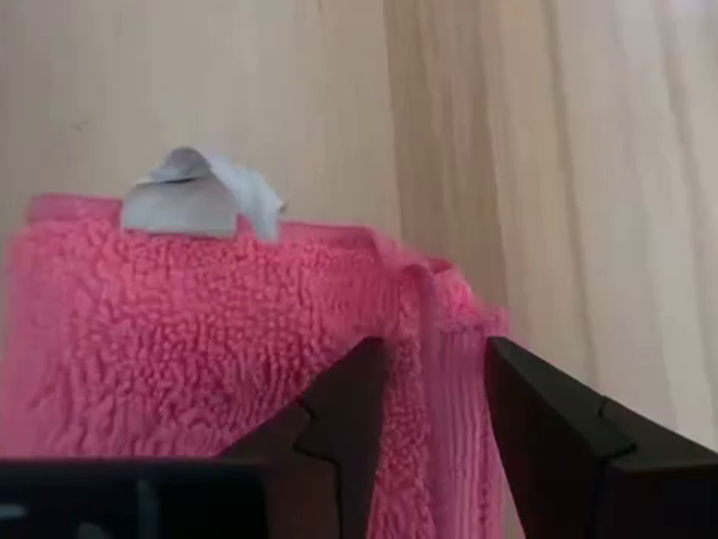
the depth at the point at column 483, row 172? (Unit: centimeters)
It's 13.6 cm away.

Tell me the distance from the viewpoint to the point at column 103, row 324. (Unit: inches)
I'd say 4.4 in.

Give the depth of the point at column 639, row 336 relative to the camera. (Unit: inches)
The depth is 5.3 in.

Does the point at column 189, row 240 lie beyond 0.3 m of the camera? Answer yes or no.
no

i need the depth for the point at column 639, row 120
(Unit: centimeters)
Roughly 14.4 cm from the viewpoint.

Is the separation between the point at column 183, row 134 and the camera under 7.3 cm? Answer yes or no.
no

